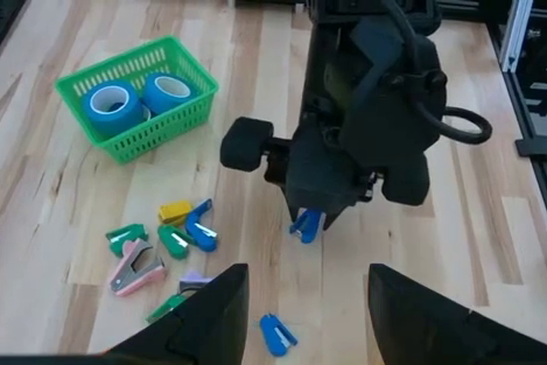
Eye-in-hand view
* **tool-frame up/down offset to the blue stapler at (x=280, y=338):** 7 inches down.
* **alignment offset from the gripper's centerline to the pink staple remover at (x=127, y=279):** 6 inches left, then 5 inches down.
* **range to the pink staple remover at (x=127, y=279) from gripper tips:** 12 inches.
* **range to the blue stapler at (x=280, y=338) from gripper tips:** 10 inches.
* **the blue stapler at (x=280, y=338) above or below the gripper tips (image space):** Below.
